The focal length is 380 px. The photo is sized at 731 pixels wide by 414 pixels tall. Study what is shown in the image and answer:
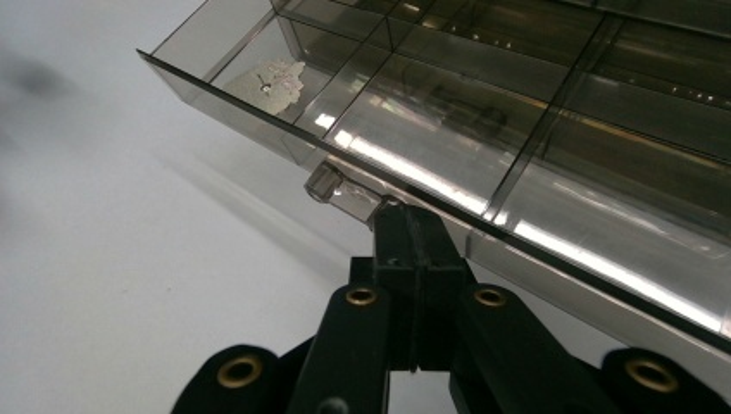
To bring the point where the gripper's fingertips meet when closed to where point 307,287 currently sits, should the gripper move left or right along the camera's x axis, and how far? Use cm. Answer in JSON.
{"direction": "left", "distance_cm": 3.2}

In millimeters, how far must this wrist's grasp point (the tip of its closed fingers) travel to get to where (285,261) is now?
68

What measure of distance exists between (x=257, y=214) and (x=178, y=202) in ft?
0.15

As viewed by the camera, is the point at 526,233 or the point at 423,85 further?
the point at 423,85

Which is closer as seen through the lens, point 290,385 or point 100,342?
point 290,385

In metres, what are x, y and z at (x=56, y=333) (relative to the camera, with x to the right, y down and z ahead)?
(-0.139, 0.057, 0.168)

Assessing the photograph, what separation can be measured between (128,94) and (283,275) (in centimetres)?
18.1

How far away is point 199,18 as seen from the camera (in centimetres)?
17.0

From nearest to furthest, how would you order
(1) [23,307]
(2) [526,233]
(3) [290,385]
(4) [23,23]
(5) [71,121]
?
(3) [290,385] < (2) [526,233] < (1) [23,307] < (5) [71,121] < (4) [23,23]

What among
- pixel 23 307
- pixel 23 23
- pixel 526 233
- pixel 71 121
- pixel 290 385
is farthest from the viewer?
pixel 23 23

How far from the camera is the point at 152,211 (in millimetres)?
191

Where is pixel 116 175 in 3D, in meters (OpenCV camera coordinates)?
(-0.140, -0.019, 0.210)

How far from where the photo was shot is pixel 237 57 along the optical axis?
19.4cm

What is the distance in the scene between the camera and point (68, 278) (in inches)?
7.15

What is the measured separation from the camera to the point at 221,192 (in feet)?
0.62

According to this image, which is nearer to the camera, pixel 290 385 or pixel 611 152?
pixel 290 385

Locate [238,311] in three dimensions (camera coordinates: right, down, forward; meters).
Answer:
(-0.052, 0.043, 0.156)

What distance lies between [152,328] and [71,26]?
11.40 inches

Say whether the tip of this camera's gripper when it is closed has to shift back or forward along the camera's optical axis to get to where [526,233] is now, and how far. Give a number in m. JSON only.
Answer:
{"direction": "forward", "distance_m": 0.034}

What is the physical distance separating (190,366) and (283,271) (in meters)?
0.05

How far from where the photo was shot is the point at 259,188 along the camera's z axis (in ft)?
0.60

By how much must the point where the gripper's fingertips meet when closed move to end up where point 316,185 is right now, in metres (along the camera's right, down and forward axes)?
(-0.024, -0.015, 0.006)

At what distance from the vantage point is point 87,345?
16.2cm

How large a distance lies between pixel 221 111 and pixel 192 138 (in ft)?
0.23

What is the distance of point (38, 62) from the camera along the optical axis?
287mm

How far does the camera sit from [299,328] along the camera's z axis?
147 millimetres

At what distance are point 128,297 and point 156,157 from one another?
8.1cm
